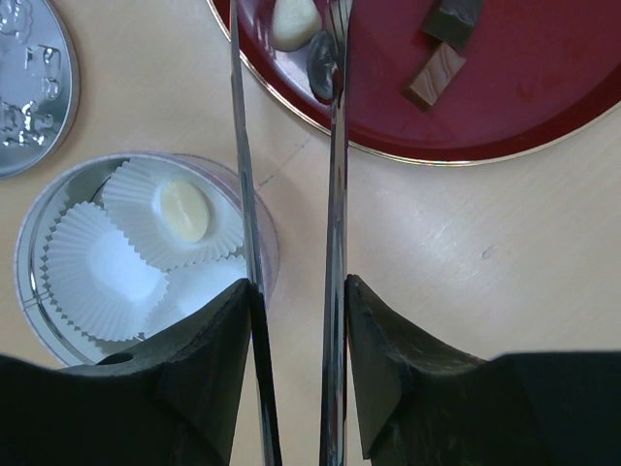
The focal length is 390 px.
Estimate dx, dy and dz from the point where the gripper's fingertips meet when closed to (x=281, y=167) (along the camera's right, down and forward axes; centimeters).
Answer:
(-1.5, -6.4, 10.1)

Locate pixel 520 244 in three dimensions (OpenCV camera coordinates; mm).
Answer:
(139, 5, 255)

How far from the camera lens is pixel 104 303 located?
25.1 centimetres

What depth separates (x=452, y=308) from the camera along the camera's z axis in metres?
0.265

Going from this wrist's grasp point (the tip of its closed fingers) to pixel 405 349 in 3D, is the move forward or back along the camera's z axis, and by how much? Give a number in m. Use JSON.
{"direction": "back", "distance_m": 0.071}

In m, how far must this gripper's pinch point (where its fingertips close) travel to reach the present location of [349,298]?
0.035

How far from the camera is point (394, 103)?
9.28 inches

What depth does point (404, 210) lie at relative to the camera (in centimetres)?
25.3

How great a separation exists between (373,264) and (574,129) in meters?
0.145

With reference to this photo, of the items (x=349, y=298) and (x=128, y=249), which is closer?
(x=349, y=298)

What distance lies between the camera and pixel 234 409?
10.6cm

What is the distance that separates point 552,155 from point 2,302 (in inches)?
15.36

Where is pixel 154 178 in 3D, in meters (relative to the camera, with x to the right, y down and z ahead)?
(-0.094, -0.034, 0.227)

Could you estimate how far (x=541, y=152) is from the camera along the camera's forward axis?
24.2 centimetres

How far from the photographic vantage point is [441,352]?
75mm

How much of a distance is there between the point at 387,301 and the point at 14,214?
10.40 inches

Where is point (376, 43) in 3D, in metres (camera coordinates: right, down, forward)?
(0.039, -0.116, 0.229)

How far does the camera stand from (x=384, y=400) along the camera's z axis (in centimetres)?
6.2

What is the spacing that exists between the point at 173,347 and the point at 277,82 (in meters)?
0.181

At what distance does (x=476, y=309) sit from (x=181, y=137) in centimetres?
23.0

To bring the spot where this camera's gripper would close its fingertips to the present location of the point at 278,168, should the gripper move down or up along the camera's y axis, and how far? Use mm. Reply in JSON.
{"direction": "up", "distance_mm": 63}

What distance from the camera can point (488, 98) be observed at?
234 mm

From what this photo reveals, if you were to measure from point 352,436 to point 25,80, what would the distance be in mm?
330

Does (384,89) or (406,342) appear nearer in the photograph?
(406,342)

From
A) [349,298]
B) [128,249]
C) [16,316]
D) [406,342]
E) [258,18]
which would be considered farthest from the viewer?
[16,316]

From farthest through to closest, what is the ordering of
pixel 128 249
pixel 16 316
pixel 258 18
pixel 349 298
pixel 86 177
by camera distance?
pixel 16 316 > pixel 128 249 > pixel 258 18 > pixel 86 177 > pixel 349 298

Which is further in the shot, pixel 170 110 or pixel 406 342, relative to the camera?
pixel 170 110
